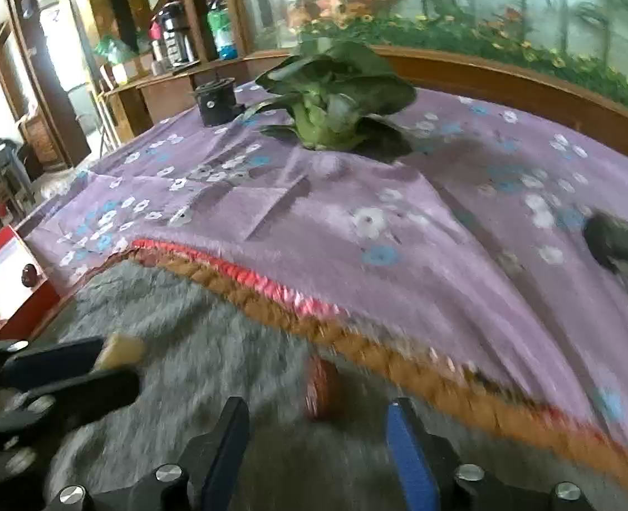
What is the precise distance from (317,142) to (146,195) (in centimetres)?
18.8

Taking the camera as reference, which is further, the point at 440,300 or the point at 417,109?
the point at 417,109

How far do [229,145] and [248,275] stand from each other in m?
0.25

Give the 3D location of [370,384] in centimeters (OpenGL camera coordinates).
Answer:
(2.6, -5.7, -14.4)

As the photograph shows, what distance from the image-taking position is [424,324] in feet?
0.55

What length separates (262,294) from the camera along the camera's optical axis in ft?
0.62

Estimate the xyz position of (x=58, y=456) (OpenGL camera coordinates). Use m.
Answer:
(-0.145, -0.103, -0.127)

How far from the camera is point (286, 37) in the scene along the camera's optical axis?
1210 millimetres

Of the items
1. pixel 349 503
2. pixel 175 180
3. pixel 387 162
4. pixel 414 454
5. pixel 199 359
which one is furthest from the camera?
pixel 175 180

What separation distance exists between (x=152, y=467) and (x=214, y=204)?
22.0 cm

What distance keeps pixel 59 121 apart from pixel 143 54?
200.0cm

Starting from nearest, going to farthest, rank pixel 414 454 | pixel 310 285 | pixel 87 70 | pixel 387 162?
pixel 414 454 < pixel 310 285 < pixel 387 162 < pixel 87 70

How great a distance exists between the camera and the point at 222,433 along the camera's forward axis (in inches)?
3.34

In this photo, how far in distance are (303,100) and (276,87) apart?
33mm

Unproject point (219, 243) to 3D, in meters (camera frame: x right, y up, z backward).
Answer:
(-0.066, 0.010, -0.238)

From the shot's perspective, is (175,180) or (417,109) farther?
(417,109)

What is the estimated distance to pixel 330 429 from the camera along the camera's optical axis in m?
0.13

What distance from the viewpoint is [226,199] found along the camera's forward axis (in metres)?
0.29

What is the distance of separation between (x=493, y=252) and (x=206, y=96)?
0.43 m

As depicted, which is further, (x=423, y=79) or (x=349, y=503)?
(x=423, y=79)

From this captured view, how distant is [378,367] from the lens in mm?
147

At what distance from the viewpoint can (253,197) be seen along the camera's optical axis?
0.947 feet

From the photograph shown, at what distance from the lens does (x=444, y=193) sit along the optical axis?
265 mm
